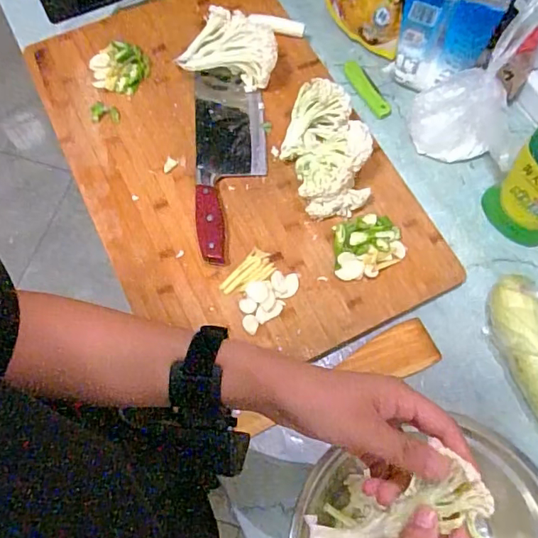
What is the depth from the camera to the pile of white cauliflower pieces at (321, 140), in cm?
60.2
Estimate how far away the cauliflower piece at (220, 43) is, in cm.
66.5
